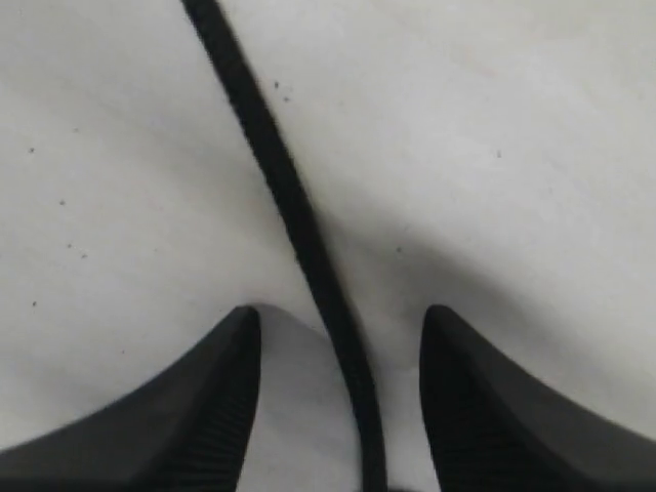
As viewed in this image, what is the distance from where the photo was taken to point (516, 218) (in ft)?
0.383

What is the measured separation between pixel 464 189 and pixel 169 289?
0.237 feet

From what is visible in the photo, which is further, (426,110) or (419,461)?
(419,461)

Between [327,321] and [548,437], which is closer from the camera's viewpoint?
[548,437]

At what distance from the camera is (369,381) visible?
0.126m

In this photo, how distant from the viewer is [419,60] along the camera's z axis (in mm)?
107

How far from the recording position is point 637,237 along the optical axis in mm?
119

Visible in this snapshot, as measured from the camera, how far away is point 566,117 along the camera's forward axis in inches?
4.36

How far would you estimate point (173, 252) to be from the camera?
0.383 ft

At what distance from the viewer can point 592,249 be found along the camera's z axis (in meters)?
0.119

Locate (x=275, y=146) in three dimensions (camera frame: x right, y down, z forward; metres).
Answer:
(-0.011, -0.017, 0.110)

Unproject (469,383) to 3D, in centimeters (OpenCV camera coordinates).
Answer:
(2.3, 2.6, 8.3)

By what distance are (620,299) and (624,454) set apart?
72 mm

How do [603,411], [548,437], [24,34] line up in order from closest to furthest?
[548,437] → [24,34] → [603,411]

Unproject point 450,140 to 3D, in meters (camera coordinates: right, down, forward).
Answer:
(0.027, -0.019, 0.112)

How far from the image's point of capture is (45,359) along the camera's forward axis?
12.3cm

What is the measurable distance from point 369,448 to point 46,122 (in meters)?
0.108

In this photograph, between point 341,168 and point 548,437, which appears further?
point 341,168

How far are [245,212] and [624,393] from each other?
106 mm

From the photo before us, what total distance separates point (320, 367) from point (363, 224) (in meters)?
0.038

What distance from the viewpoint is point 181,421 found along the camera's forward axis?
0.068 metres

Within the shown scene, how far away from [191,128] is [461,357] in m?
0.072

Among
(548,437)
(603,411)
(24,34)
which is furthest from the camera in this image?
(603,411)
